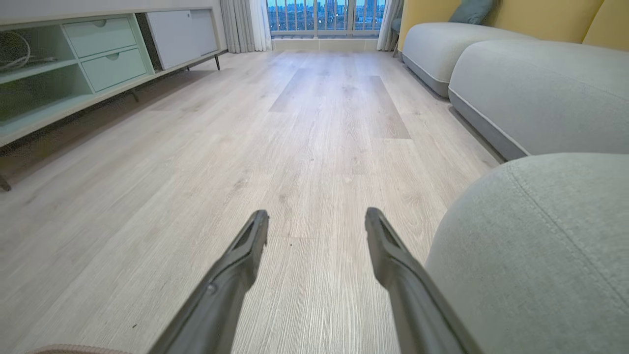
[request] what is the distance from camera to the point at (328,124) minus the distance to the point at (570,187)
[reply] About 102.9 cm.
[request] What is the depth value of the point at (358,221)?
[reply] About 68.5 cm.
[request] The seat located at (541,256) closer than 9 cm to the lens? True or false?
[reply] False.
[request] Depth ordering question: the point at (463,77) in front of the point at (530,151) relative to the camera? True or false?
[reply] False.
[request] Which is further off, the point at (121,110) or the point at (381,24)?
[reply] The point at (381,24).
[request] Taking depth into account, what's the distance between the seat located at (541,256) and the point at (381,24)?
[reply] About 393.6 cm.
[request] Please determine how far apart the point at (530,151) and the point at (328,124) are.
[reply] About 80.9 cm.
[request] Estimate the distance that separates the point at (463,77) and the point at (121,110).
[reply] About 198.8 cm.
